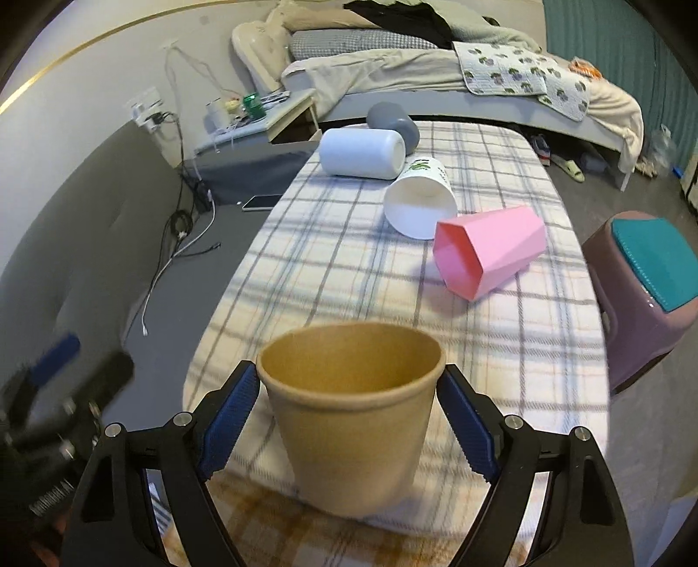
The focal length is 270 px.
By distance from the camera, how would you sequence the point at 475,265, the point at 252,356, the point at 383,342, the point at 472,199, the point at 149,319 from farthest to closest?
the point at 149,319, the point at 472,199, the point at 252,356, the point at 475,265, the point at 383,342

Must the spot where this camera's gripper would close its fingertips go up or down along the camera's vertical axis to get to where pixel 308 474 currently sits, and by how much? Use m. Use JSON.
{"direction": "down", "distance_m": 0.042}

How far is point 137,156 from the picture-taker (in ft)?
1.79

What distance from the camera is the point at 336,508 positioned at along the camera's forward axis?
3.90 inches

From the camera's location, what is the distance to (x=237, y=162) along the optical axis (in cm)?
67.1

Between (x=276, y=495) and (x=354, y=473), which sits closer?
(x=354, y=473)

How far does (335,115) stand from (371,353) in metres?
1.39

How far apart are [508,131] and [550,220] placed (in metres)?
0.28

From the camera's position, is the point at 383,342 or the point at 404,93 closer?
the point at 383,342

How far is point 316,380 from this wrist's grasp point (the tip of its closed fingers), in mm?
24

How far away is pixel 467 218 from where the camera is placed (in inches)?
7.43

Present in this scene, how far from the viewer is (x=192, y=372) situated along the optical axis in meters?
0.23

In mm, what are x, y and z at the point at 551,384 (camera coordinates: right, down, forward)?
(157, 71, 156)

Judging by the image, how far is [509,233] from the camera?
0.588 feet

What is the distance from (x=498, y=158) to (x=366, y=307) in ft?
1.06

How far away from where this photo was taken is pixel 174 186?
68.8cm

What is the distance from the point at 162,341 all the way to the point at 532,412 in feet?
2.27

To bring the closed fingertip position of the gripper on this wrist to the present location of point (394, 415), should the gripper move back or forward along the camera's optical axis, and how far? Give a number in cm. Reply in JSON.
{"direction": "back", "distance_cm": 4.6}

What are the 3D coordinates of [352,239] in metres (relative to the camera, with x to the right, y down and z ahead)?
(0.003, -0.058, 0.286)

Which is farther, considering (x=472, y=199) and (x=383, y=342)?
(x=472, y=199)

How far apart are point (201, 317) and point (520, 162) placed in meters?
0.69

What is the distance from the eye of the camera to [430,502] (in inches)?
5.15

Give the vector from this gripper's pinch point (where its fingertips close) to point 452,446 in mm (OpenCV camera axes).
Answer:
(70, 69, 24)

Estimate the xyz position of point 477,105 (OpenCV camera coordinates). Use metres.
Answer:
(0.589, -0.862, 0.907)

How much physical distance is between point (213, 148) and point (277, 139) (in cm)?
27.1

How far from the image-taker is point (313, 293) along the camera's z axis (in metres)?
0.26

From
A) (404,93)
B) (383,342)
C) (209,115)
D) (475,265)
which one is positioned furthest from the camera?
(404,93)
